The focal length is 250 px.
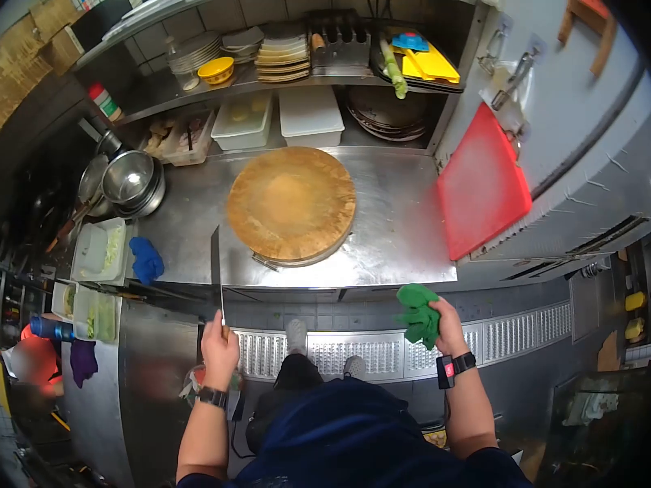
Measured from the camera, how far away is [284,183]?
0.703 metres

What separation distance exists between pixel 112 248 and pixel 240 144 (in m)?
0.685

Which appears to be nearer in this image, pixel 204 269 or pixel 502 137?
pixel 502 137

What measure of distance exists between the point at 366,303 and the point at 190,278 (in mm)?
967

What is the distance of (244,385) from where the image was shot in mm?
1186

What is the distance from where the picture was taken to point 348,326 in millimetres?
1375

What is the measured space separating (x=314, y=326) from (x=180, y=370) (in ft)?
2.618

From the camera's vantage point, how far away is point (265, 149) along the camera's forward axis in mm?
860

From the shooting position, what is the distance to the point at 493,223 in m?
0.477

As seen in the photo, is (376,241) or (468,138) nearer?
(468,138)

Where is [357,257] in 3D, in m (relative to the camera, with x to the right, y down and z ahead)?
(0.097, 0.041, 0.743)

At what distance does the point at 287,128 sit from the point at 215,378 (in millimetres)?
741

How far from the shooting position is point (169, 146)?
81.2 cm

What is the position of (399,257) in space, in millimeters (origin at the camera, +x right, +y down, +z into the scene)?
(227, 41, 739)

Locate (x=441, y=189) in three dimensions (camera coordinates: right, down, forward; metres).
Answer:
(0.400, -0.184, 0.778)

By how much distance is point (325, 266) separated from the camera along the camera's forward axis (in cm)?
74.1

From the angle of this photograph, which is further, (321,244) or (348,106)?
(348,106)

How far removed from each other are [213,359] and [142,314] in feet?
2.216

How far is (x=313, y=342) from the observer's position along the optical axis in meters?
1.366

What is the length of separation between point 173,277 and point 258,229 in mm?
371

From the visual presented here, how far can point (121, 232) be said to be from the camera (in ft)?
2.428

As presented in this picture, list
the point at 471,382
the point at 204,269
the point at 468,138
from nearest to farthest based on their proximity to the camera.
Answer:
the point at 471,382
the point at 468,138
the point at 204,269

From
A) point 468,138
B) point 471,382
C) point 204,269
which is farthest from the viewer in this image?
point 204,269
